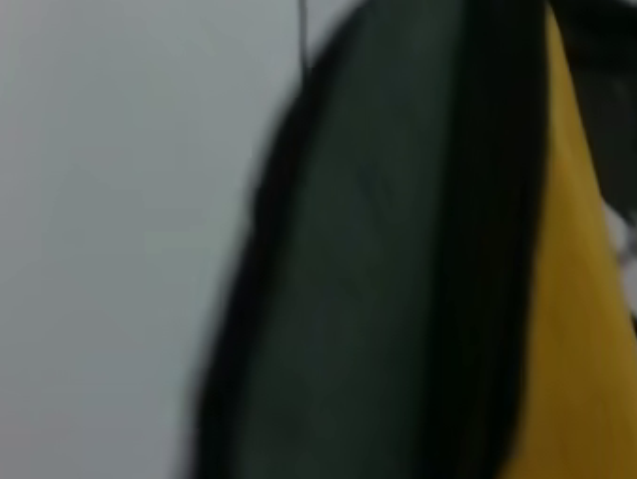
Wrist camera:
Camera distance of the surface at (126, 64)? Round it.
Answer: 78 cm
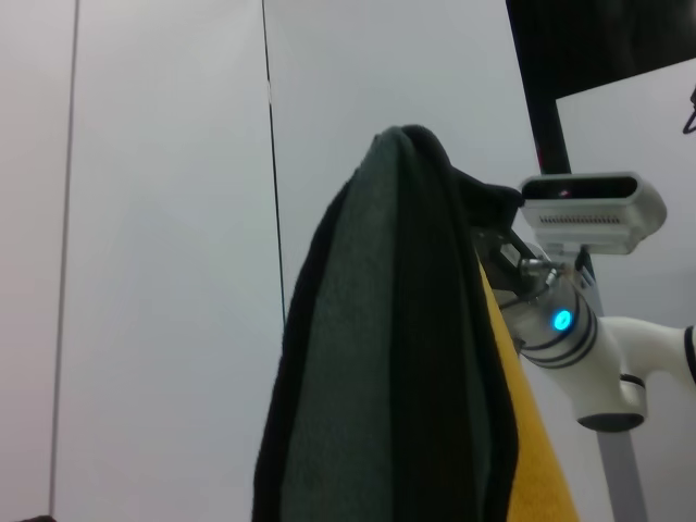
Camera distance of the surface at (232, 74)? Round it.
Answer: 101 cm
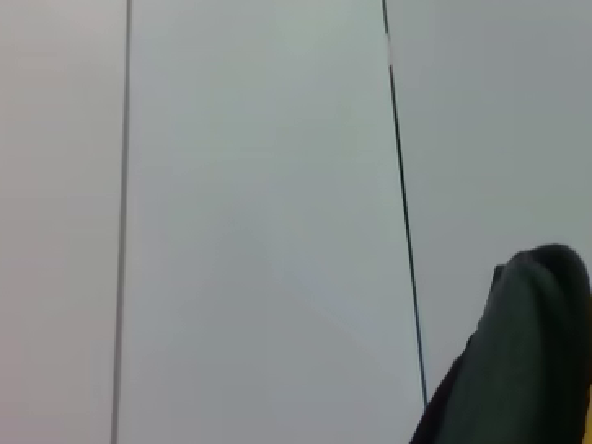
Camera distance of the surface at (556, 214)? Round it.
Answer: 92 cm
